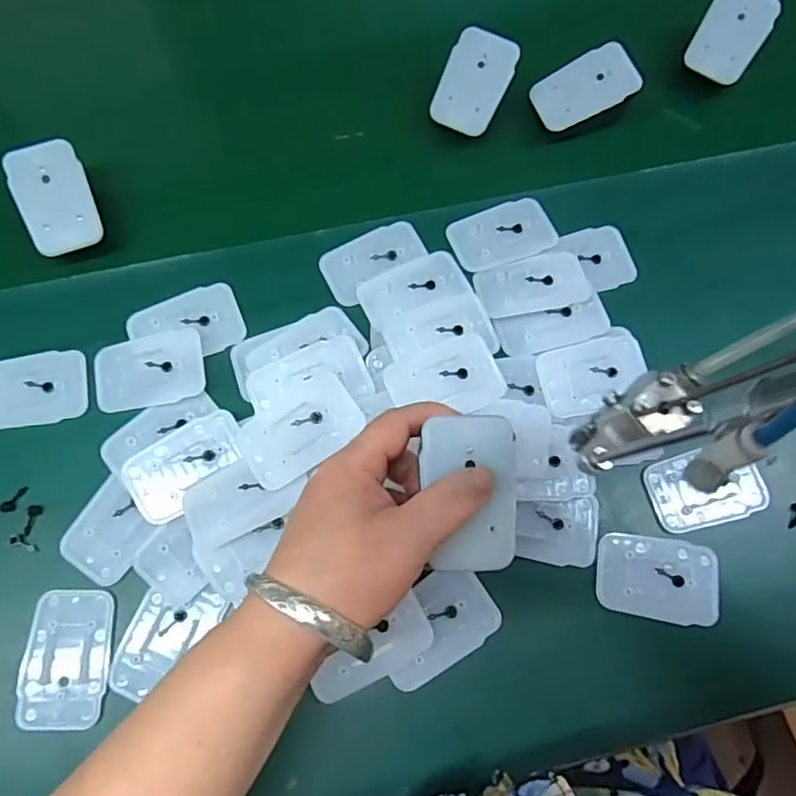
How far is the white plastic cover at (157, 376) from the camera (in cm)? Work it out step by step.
Edge pixels: (95, 382), (203, 359)
Real size ≈ 6.9 cm
Size in the image = √((203 - 95)² + (382 - 359)²) = 110 px
Focal length ≈ 590 px
Depth = focal length · real size / size in the image = 590 · 6.9 / 110 = 37.0 cm
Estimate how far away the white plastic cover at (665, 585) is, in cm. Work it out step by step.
Edge pixels: (595, 580), (719, 580)
Real size ≈ 7.2 cm
Size in the image = 719 - 595 = 124 px
Depth = focal length · real size / size in the image = 590 · 7.2 / 124 = 34.3 cm
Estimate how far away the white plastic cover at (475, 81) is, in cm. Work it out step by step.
Edge pixels: (495, 33), (455, 131)
Real size ≈ 7.6 cm
Size in the image = √((495 - 455)² + (131 - 33)²) = 106 px
Depth = focal length · real size / size in the image = 590 · 7.6 / 106 = 42.3 cm
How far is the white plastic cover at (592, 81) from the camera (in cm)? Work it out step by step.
Edge pixels: (536, 114), (633, 62)
Real size ≈ 7.9 cm
Size in the image = √((633 - 536)² + (114 - 62)²) = 110 px
Depth = focal length · real size / size in the image = 590 · 7.9 / 110 = 42.4 cm
